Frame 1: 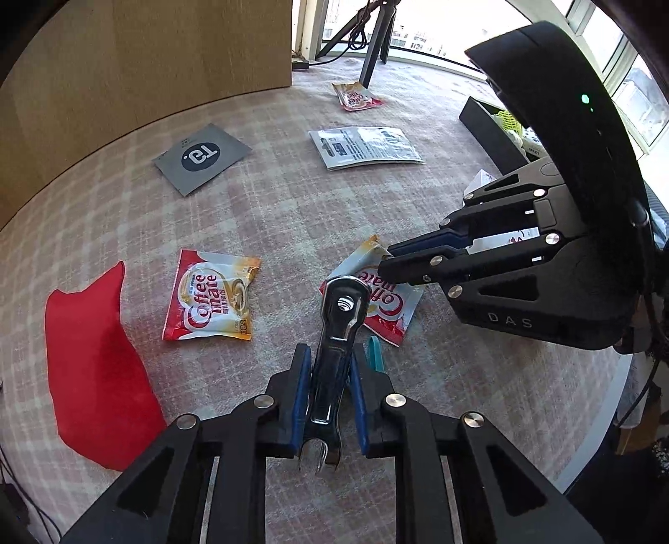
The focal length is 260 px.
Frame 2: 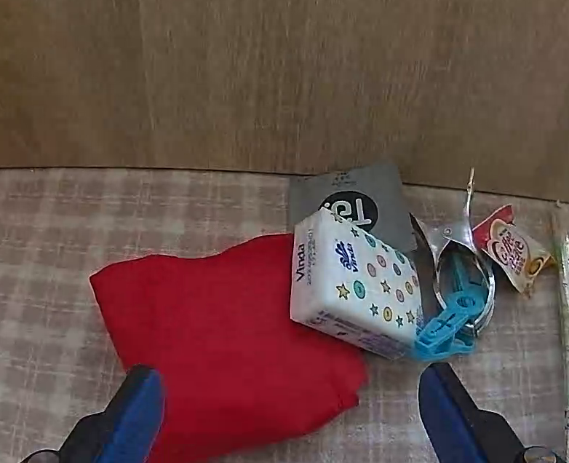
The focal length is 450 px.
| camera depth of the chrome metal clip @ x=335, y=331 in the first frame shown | 11.2 cm. |
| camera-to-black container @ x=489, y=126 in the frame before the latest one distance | 24.9 cm. |
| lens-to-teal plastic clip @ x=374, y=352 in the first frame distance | 14.5 cm. |
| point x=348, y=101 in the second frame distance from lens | 25.7 cm. |
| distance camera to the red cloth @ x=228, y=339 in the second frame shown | 18.9 cm. |
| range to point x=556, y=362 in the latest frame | 22.7 cm. |
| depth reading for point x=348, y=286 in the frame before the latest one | 12.7 cm. |
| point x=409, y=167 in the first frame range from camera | 22.5 cm. |
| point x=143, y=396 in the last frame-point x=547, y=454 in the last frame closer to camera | Point x=547, y=454 in the last frame. |
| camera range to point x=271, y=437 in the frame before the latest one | 6.5 cm. |
